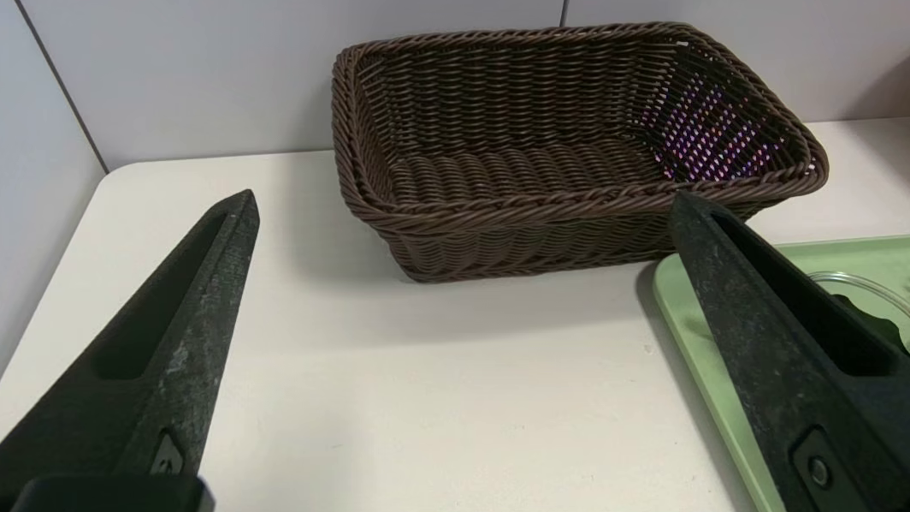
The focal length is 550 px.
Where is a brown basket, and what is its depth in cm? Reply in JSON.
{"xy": [557, 132], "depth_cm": 48.5}
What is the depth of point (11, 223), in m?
0.379
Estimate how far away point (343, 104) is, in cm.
37.2
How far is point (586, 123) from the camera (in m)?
0.482
